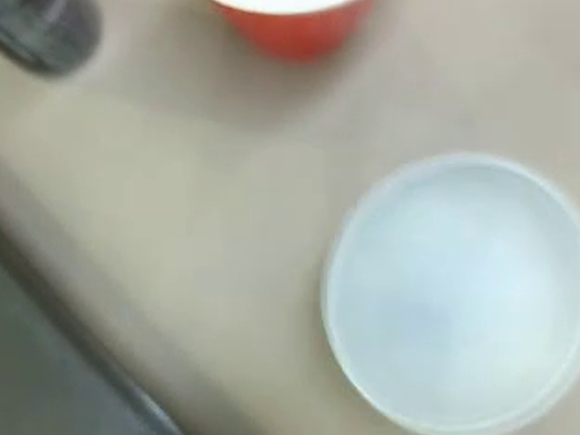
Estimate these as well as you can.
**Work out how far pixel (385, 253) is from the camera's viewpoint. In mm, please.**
298

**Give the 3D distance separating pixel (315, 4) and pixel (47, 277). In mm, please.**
182

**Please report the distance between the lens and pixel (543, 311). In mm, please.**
305

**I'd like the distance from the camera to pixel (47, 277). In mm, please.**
304

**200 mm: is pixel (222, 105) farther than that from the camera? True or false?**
true

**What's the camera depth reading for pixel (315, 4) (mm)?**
213

